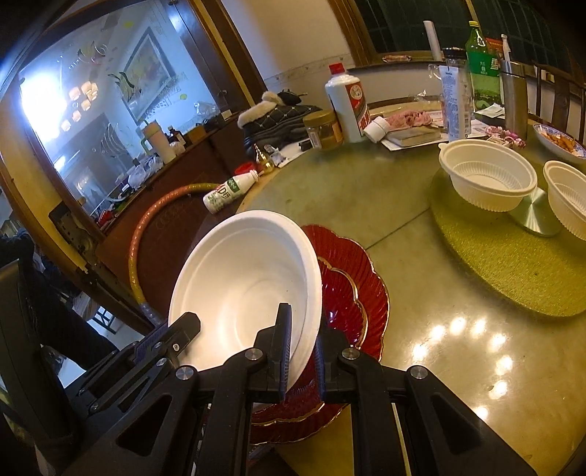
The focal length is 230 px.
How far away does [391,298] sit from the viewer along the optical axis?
22.4cm

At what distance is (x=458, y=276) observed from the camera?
20.4 cm

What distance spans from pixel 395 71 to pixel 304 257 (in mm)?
1661

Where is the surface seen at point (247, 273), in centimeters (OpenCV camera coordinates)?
(-4.1, 1.7, 17.7)

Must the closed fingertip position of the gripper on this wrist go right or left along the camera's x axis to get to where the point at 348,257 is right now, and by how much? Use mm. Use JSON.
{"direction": "right", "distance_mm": 40}

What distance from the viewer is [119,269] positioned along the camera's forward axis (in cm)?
82.6

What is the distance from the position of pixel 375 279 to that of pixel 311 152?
1.436ft

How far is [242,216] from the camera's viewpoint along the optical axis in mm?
153

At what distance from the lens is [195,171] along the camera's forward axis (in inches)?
44.01

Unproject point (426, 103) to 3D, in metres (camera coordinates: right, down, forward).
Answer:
(0.448, -0.526, 0.572)

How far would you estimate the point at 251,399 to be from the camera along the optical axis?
0.063 meters

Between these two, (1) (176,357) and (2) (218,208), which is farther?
(2) (218,208)

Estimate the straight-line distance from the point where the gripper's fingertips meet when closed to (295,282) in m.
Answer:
0.030

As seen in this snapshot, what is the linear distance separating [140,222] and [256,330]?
1048 mm

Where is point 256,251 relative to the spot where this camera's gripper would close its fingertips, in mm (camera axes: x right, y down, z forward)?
(-33, -37, 36)

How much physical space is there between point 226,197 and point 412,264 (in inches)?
16.40

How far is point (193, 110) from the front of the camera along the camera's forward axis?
112.5 cm

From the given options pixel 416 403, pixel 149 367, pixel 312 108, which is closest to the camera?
pixel 416 403

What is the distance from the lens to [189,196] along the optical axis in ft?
3.485

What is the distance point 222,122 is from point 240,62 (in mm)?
590

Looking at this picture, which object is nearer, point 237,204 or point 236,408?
point 236,408

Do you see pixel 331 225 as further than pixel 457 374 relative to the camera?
Yes

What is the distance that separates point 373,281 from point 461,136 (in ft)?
1.170

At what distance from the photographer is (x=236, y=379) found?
0.063 m

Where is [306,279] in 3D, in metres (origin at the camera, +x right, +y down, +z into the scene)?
(0.003, 0.013, 0.106)

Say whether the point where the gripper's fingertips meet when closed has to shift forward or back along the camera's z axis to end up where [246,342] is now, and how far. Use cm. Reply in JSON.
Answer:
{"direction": "forward", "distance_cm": 3.1}

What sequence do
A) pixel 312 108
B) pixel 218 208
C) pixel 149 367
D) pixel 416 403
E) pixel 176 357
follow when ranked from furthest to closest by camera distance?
pixel 312 108 > pixel 218 208 > pixel 176 357 > pixel 149 367 > pixel 416 403
